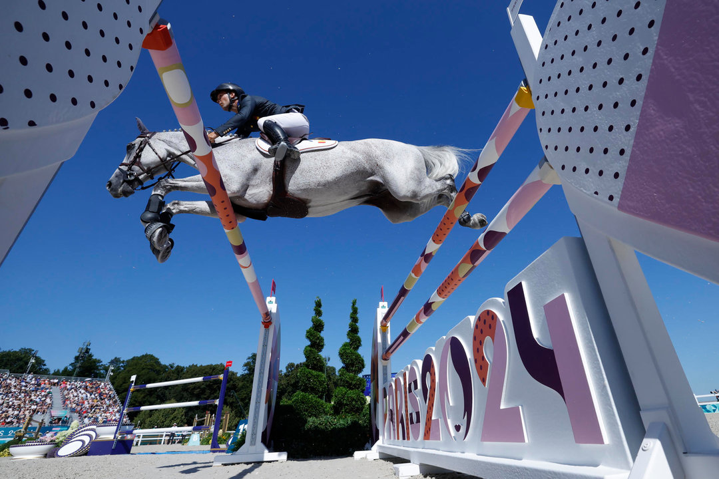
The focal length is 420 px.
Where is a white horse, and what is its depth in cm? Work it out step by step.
Position in the image: (305, 179)
Endpoints: (109, 179), (451, 179)
Apparent size = 451 - 109 = 342 px
True size ≈ 219.0 cm
Distance = focal length · true size / apparent size = 420 · 219.0 / 342 = 268.9 cm
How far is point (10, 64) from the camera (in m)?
0.799
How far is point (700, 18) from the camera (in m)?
0.771
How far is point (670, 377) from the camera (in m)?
0.959
